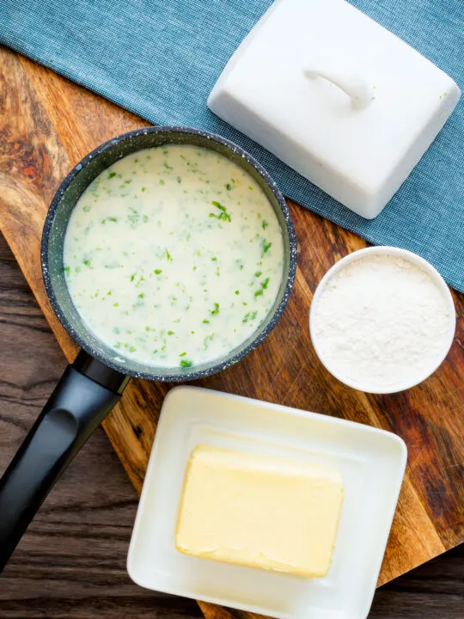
So how long's the block of butter at 260,511? No need to be exact. Reply in plain English. Probably 0.10 metres.
Does the white ceramic dish at 287,441 surpass 0.08 metres in width? Yes.
Give your best guess for how wide the saucepan rim at 155,370 is. No need to be exact. Reply in plain English. I'd estimate 0.15 metres.
Width of the white ramekin at 411,260 please. No need to be exact. Reply in plain English. Somewhere near 0.09 metres.
